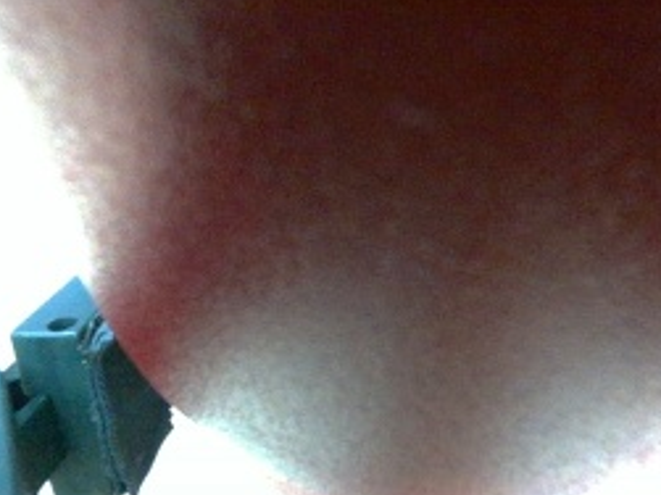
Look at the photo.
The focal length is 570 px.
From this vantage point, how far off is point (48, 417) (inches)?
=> 3.0
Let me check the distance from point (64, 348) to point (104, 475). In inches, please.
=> 0.8
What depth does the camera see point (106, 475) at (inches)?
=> 3.1
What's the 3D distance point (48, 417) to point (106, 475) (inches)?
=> 0.4
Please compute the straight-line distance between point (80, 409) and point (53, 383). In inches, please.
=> 0.2
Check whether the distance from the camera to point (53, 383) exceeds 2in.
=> Yes
